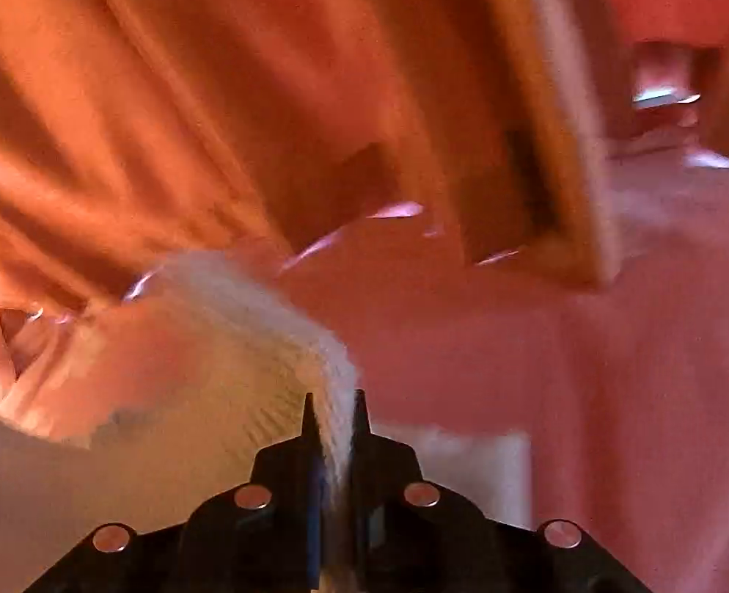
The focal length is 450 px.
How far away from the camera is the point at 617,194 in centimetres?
32.7

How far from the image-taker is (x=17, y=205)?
0.390 meters

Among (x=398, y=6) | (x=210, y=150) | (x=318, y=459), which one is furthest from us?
(x=210, y=150)

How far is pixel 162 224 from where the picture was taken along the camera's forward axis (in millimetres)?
455

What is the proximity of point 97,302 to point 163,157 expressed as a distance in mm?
262

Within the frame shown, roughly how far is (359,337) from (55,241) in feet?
1.284

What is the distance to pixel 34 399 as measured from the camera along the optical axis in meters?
0.440

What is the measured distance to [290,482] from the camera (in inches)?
3.29

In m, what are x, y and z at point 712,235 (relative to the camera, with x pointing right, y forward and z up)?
(0.254, 0.255, 0.042)

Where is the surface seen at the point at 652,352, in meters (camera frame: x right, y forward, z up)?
(0.165, 0.220, -0.032)

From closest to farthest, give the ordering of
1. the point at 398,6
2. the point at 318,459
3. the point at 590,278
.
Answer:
the point at 318,459, the point at 398,6, the point at 590,278

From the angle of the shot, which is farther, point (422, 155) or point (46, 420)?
point (46, 420)

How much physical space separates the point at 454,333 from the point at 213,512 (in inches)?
9.40

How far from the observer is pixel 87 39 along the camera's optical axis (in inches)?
10.93

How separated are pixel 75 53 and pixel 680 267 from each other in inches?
19.44

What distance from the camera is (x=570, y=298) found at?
0.903ft

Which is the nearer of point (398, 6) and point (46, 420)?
point (398, 6)

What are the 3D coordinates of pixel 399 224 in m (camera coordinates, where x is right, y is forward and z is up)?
(0.032, 0.414, 0.066)

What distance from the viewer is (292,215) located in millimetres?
422

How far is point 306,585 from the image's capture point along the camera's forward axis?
64 millimetres

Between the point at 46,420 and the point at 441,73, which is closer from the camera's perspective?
the point at 441,73

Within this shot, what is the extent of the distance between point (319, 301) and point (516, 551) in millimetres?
316

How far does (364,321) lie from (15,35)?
0.402m
